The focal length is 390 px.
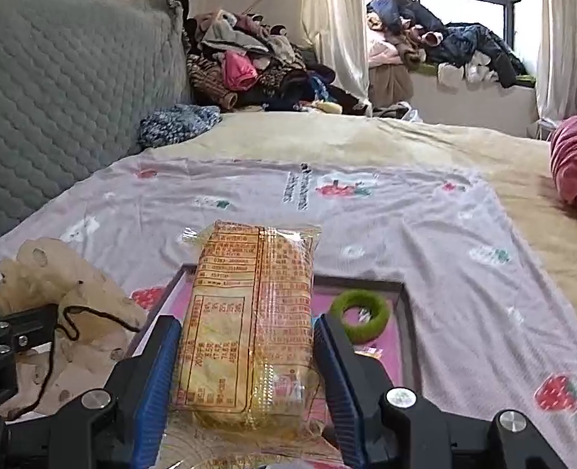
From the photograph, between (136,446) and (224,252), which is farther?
(224,252)

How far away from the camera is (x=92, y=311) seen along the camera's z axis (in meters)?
0.163

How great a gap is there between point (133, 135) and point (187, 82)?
60.3 centimetres

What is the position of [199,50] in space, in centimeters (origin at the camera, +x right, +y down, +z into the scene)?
(-44.4, -94.6, 179.0)

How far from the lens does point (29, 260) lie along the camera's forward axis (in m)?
0.161

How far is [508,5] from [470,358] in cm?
360.6

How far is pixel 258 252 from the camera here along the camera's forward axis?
0.425ft

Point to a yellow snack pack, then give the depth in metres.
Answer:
(246, 320), 0.110 metres

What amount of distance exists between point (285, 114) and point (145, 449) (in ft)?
5.463

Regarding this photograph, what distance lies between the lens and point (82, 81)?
37.67 inches

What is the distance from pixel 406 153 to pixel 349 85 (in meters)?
1.379

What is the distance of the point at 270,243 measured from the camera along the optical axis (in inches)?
5.23

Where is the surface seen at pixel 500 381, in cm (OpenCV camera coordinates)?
(24.0, 16.3, 36.3)

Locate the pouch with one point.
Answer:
(52, 281)

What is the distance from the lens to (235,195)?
2.565 ft

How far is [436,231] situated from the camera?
0.652 metres

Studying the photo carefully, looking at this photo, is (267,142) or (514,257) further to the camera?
(267,142)

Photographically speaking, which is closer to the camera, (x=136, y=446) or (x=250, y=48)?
(x=136, y=446)

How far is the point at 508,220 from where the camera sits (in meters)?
0.686
